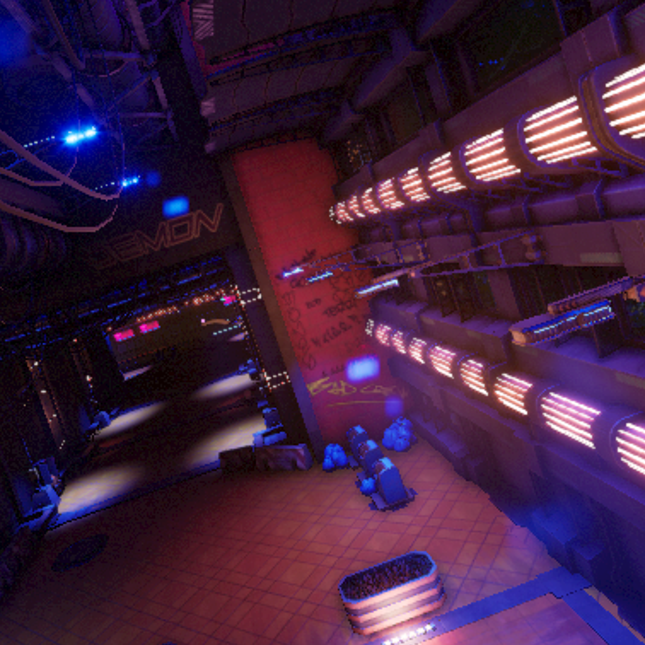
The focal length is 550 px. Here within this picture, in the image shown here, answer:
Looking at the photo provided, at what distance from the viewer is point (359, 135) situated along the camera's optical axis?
17.1m

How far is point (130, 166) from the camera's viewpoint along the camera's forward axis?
21444 millimetres

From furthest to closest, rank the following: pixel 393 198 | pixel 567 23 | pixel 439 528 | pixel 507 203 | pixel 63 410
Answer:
pixel 63 410 > pixel 439 528 > pixel 393 198 > pixel 507 203 > pixel 567 23

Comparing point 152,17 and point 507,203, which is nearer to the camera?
point 507,203

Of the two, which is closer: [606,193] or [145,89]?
[606,193]

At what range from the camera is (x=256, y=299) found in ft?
75.8

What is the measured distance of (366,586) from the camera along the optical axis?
1323 centimetres

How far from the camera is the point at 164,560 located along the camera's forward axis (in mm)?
18226

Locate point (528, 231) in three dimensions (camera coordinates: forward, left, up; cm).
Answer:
(964, -340, 160)

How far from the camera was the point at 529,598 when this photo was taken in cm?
1273

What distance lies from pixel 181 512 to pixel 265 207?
482 inches

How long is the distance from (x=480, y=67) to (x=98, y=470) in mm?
27369

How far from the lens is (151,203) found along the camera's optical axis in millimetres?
21660

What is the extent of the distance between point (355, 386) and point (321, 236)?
6.07 meters

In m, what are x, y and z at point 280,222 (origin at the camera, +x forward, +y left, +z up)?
(20.83, 1.71, 3.93)

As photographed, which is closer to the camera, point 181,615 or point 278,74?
point 278,74

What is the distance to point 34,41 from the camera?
9.45 metres

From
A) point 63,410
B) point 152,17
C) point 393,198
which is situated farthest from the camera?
point 63,410

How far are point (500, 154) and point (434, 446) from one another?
13.8m

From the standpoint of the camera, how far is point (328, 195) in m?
21.1

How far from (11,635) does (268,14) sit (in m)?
18.7

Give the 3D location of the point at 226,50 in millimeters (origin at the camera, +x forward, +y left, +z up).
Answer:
(9883, 1868, 5230)

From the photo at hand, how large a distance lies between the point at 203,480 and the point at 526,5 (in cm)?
2085
